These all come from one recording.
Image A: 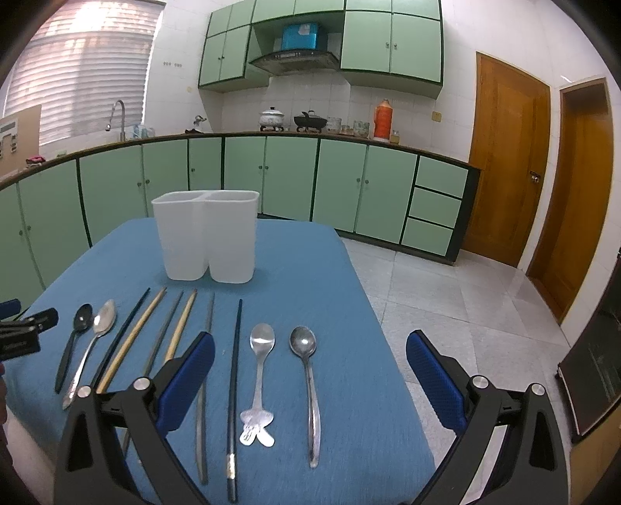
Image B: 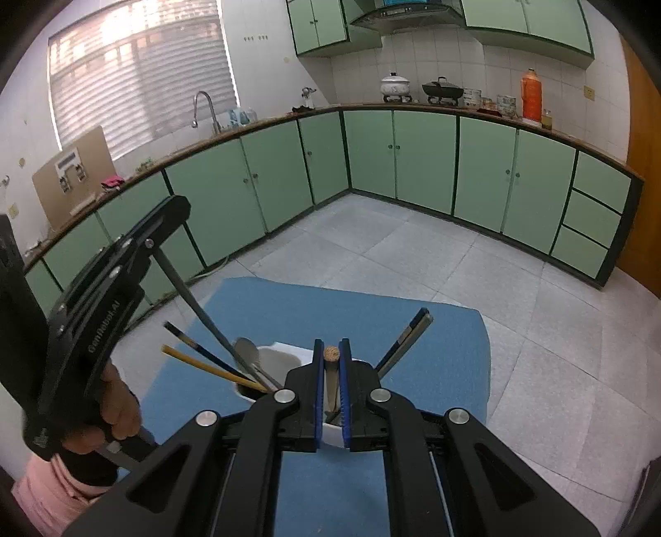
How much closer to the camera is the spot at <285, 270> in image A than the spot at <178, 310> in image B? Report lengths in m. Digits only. 0.91
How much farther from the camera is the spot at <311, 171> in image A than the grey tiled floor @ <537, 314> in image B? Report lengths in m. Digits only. 0.81
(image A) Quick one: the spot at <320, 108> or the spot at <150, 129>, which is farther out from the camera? spot at <320, 108>
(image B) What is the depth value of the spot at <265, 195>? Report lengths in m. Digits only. 1.54
